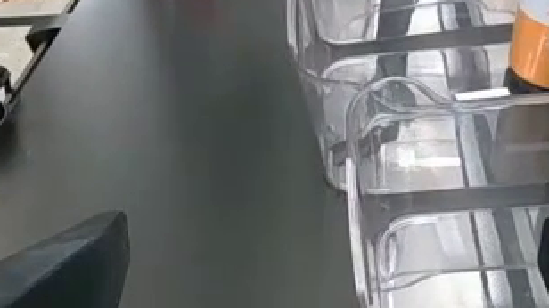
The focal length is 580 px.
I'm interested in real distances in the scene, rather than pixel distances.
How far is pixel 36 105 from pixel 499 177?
37.7 centimetres

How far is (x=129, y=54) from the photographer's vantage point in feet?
1.765

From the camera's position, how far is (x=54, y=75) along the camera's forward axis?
1.732 ft

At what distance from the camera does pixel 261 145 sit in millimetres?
427

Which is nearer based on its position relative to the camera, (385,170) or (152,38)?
(385,170)

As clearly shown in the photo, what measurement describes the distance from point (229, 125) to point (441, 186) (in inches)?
6.56

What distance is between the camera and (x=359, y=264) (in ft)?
0.752

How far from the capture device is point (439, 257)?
0.338 meters

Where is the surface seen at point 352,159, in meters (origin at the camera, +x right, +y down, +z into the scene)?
(0.036, 0.002, 0.271)

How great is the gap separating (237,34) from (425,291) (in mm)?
306

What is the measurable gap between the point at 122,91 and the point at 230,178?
0.497 feet

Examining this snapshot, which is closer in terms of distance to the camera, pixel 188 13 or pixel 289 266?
pixel 289 266

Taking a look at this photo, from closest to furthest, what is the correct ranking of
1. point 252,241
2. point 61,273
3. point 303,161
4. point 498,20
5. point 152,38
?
point 61,273 → point 252,241 → point 303,161 → point 498,20 → point 152,38

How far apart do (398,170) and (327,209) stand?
0.180 feet

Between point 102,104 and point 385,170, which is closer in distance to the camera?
point 385,170

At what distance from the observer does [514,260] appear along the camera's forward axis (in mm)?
330

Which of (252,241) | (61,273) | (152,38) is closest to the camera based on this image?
(61,273)

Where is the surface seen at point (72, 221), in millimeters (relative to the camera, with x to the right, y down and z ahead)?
(-138, 46, 400)

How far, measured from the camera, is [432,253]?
0.341 meters

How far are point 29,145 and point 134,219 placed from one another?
0.133 m

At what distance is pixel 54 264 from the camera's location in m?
0.081

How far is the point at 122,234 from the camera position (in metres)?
0.106

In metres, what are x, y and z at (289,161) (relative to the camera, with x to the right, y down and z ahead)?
(0.011, 0.005, 0.413)
